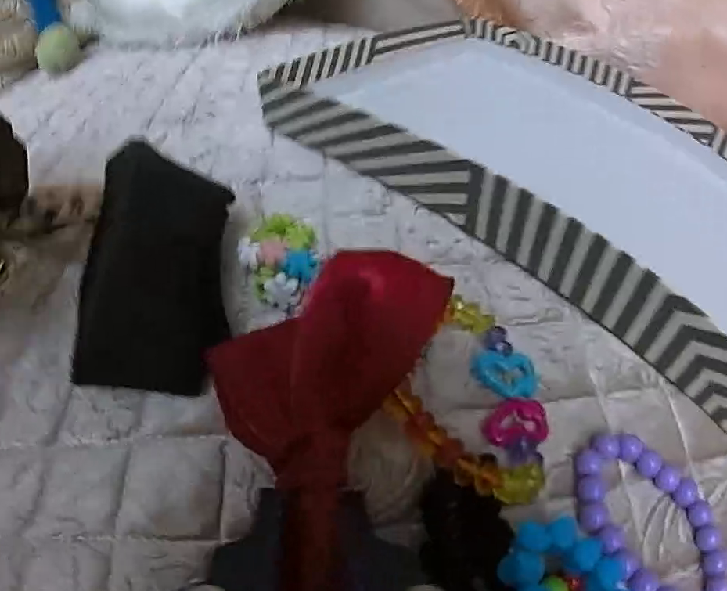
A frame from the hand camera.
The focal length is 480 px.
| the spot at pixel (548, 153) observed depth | 265 mm |
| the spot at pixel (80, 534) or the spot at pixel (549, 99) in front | the spot at pixel (80, 534) |
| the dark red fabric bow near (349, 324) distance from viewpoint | 125 mm |
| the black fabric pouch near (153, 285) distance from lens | 142 mm |
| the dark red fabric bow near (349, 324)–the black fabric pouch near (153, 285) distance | 65 mm |
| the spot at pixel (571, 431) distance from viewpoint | 148 mm |
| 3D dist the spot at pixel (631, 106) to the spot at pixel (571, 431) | 283 mm |
